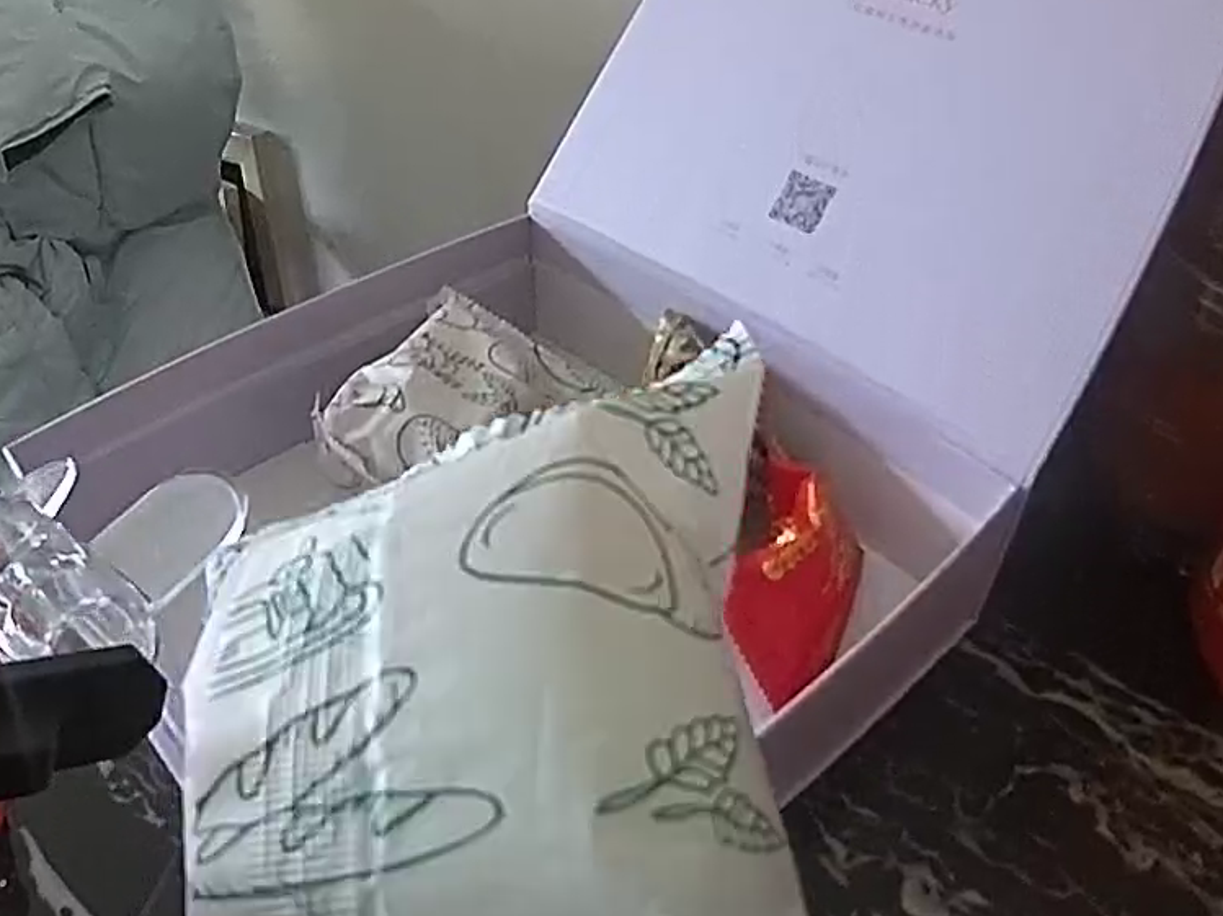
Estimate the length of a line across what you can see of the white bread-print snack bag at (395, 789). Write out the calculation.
Real span ≈ 5.5 cm
Endpoints: (183, 813), (760, 750)
Apparent span = √((760 - 183)² + (813 - 750)²) = 580 px
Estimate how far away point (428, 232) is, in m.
0.792
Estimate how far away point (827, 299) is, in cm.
29.9
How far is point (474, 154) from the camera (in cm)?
70.1
